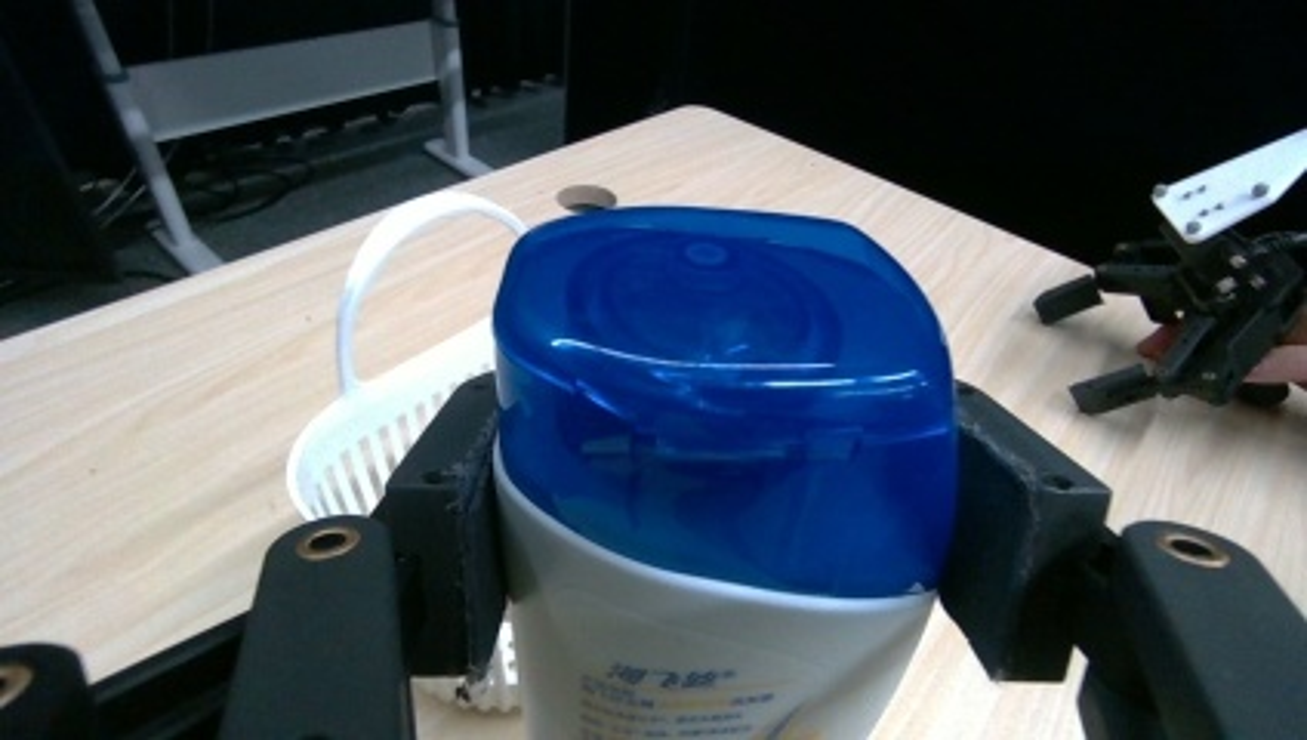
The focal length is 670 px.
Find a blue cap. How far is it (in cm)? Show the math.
Position in the image: (729, 436)
Endpoints: (501, 384), (950, 414)
Apparent size = √((950 - 501)² + (414 - 384)²) = 450 px
True size ≈ 4.8 cm
Distance = focal length · true size / apparent size = 670 · 4.8 / 450 = 7.1 cm
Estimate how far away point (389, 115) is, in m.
2.15
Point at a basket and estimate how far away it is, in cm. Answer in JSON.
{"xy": [356, 439], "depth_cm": 23.3}
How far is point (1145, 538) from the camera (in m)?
0.07
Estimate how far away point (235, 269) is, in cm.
43.7
